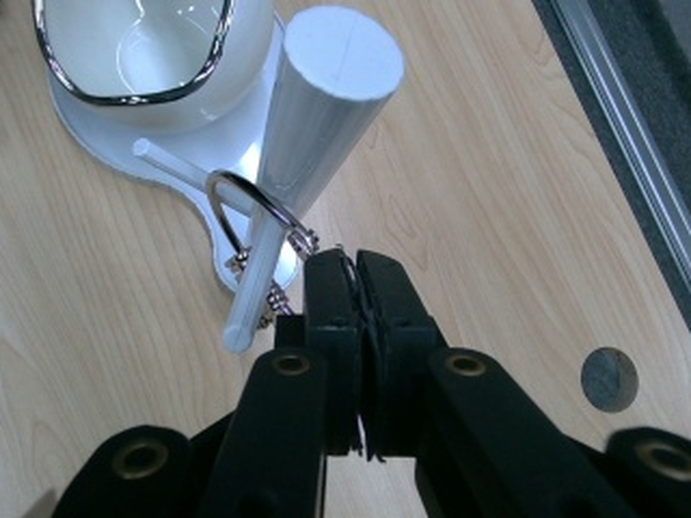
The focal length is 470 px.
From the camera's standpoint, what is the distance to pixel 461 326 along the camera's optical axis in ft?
1.152

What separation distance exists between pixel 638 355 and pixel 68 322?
0.418 m

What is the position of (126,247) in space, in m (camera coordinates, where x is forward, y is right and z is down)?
(0.301, -0.146, -0.008)

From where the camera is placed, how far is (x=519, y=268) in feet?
1.210

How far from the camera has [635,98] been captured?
115.8 centimetres

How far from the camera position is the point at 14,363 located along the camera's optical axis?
0.903 feet

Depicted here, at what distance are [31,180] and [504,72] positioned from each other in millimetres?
363

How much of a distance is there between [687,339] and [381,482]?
0.274 meters

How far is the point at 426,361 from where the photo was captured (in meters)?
0.074

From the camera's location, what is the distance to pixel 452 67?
379 mm

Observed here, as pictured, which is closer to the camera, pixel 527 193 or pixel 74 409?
pixel 74 409

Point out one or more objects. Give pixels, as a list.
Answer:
- key ring (253,210)

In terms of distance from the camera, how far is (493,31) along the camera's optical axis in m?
0.392

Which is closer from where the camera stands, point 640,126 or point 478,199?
point 478,199

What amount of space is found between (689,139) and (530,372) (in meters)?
1.128

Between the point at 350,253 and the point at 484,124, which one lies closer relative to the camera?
the point at 350,253

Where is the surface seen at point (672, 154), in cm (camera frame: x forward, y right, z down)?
(116.3, 76.7, -24.7)

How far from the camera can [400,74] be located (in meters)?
0.075
